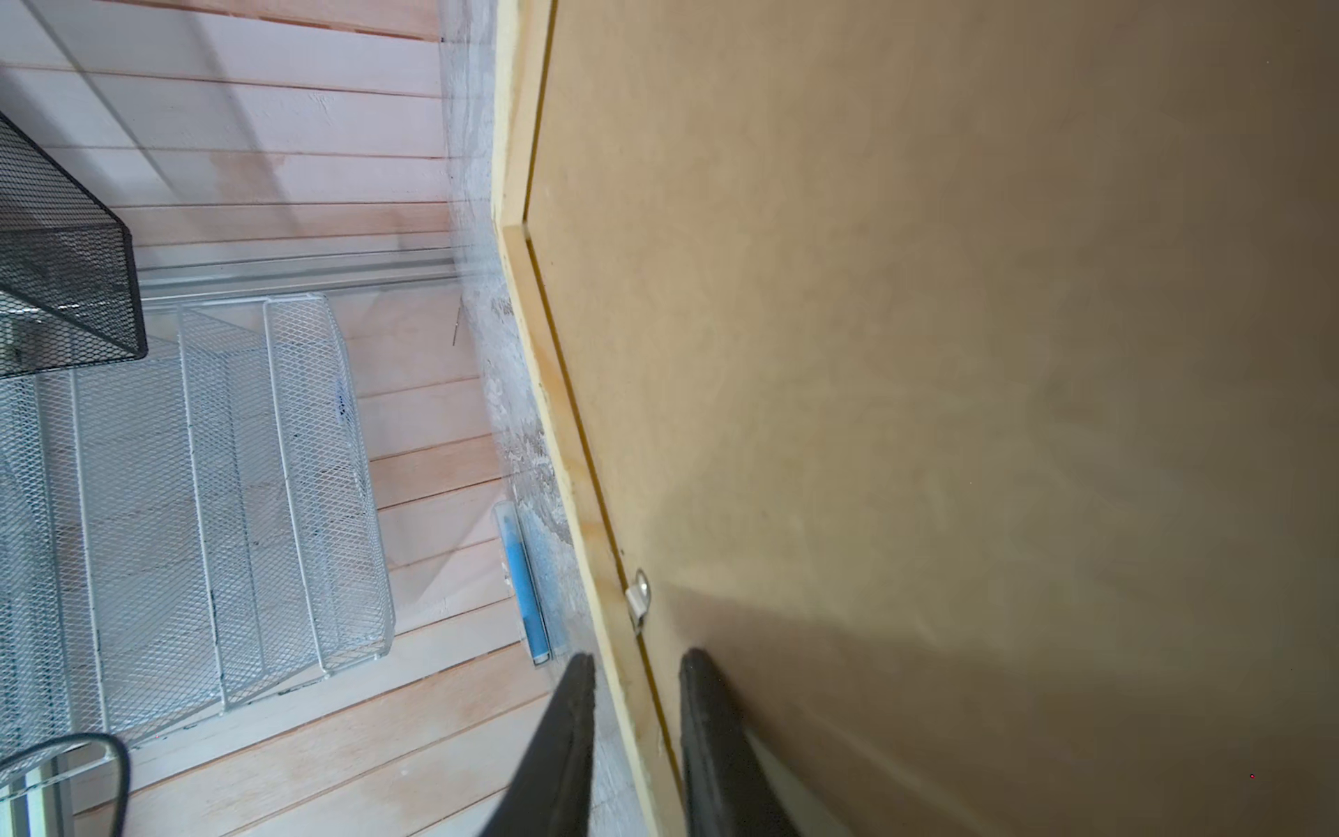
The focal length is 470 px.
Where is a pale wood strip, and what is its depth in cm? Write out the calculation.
Pixel: (411, 420)
Opposite edges: (418, 388), (429, 446)
Apparent size = √((429 − 418)² + (446 − 388)²) = 59 px
Real size ≈ 6.9 cm
Depth = focal length × real size ÷ apparent size = 470 × 6.9 ÷ 59 = 55.0 cm
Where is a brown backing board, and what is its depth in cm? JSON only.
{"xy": [936, 254], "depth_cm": 3.8}
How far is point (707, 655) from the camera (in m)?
0.09
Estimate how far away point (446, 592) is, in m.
0.55
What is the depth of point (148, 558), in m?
0.45
